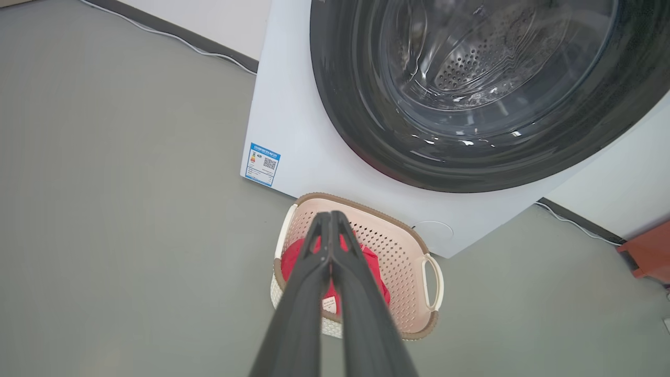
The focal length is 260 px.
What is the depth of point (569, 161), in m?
0.415
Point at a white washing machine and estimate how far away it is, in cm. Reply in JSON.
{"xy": [438, 105], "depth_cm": 46.3}
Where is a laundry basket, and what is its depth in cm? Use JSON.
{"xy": [384, 234], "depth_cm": 59.0}
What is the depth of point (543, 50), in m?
0.371
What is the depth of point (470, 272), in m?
0.781
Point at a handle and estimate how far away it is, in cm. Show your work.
Location: (429, 259)
Edges: (429, 255), (437, 310)
Apparent size = sqrt((437 - 429)^2 + (310 - 255)^2) = 56 px
Real size: about 10.8 cm
Distance = focal length * real size / apparent size = 260 * 10.8 / 56 = 50.1 cm
